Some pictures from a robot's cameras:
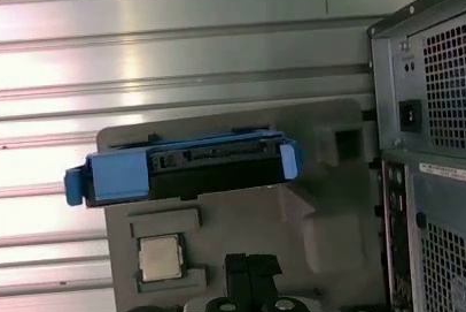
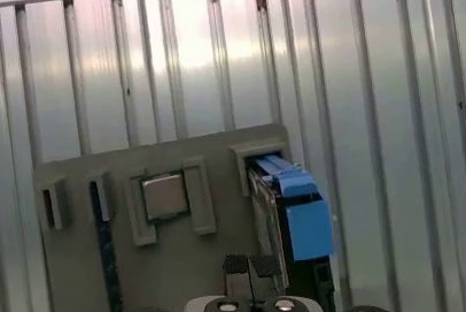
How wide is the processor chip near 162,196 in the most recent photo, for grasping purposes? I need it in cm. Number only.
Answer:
3.2
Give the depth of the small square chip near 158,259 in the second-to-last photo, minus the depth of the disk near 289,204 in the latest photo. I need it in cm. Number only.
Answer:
13.7
